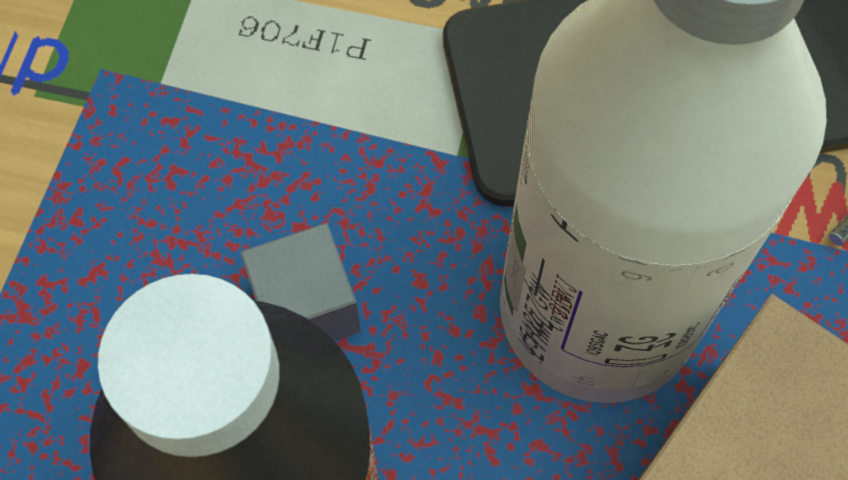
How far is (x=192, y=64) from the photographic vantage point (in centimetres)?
42.8

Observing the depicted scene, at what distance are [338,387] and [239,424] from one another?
0.04 m

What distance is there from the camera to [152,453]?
8.80 inches

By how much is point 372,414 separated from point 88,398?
0.09 metres

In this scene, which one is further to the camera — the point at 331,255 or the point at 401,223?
the point at 401,223

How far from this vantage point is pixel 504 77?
41.5 centimetres

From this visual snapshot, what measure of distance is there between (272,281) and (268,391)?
0.15 m

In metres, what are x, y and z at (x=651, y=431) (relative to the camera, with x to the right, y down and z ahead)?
(0.071, 0.060, 0.373)

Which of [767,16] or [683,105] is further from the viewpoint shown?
[683,105]

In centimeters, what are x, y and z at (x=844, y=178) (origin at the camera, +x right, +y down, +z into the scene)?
(14.4, -2.1, 40.9)

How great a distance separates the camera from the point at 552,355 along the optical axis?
13.93 inches

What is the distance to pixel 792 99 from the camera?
0.24 metres

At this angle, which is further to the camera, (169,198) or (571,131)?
(169,198)

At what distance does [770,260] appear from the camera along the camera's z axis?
0.40 m

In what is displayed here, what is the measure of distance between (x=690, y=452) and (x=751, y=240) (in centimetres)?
6.3

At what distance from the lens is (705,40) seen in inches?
8.72

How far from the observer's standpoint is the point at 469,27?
424 mm
